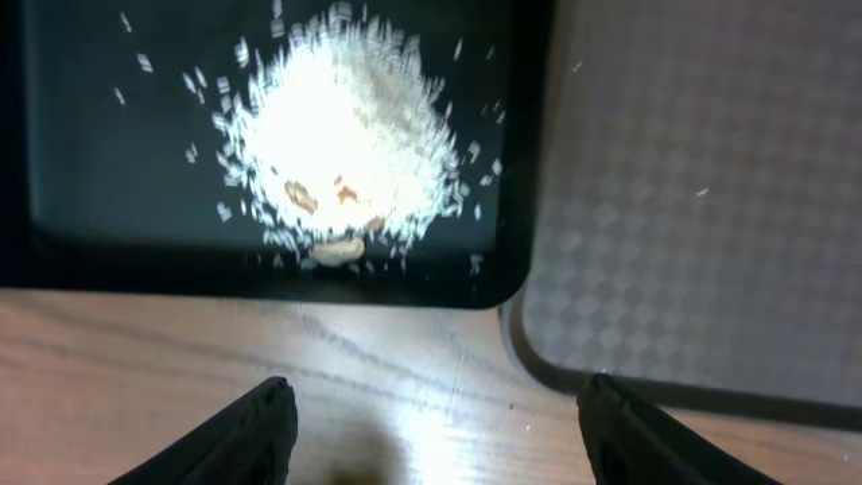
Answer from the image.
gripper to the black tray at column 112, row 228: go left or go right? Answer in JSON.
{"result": "left"}

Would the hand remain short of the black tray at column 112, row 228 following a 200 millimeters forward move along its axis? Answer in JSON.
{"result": false}

